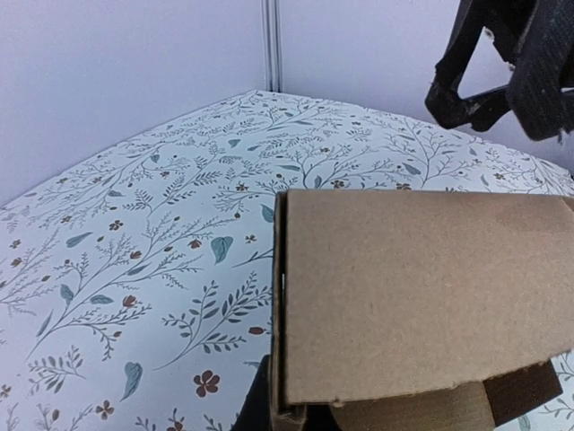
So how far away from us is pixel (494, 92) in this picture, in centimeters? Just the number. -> 10.4
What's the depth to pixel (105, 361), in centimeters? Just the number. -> 16.3
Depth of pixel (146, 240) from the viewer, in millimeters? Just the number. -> 265
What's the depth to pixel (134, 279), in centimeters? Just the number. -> 22.5
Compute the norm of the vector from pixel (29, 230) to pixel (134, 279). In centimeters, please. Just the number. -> 19.7
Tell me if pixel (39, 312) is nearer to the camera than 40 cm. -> Yes
